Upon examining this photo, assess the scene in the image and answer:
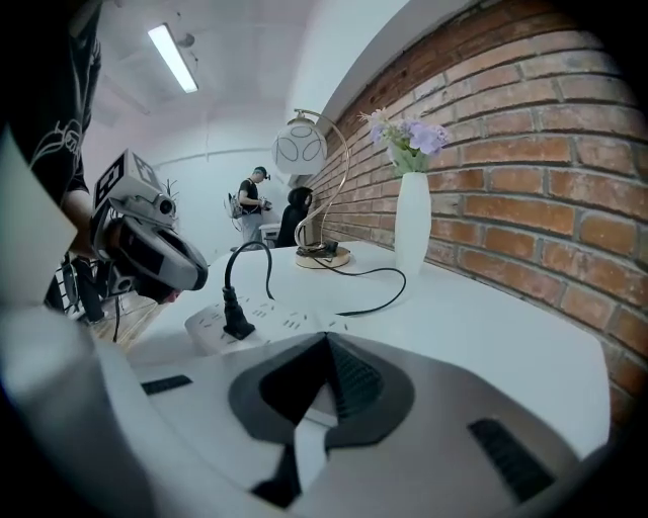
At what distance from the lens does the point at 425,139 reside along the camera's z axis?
190 mm

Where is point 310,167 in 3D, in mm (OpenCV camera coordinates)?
(-35, -211, 320)

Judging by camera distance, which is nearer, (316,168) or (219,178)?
(316,168)

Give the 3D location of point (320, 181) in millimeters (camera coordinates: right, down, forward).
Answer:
(-45, -669, 1232)

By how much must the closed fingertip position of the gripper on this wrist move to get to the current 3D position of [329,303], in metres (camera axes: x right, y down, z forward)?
(0.013, 0.014, 0.120)

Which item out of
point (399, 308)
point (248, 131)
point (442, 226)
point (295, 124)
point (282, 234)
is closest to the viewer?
point (399, 308)

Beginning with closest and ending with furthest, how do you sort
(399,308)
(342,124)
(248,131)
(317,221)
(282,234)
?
(399,308) → (342,124) → (282,234) → (317,221) → (248,131)

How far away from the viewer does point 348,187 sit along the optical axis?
2.561 feet

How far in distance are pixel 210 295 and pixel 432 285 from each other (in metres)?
0.420

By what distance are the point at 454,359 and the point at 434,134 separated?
13.05 inches

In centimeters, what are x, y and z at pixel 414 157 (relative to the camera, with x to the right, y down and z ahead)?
(16.9, -19.3, 23.4)

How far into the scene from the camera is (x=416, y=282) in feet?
0.900

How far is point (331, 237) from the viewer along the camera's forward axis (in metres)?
1.121

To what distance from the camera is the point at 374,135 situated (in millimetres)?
253

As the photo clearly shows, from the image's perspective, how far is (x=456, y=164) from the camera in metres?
0.256

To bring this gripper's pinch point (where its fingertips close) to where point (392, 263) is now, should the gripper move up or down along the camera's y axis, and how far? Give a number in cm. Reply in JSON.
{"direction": "up", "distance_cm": 4.1}

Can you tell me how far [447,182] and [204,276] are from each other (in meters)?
0.489

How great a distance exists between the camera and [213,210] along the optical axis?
91.13 inches

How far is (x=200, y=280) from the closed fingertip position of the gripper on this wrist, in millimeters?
112

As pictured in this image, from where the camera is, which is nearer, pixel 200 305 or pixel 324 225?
pixel 200 305

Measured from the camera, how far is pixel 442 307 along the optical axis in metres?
0.191

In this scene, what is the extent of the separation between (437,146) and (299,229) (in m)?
0.350

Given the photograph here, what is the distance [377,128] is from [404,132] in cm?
5.6

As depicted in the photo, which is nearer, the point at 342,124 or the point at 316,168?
the point at 316,168

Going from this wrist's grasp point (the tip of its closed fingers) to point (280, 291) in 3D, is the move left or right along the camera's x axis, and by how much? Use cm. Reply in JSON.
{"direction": "left", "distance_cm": 7.3}

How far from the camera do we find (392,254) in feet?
1.561

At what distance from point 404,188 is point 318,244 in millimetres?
265
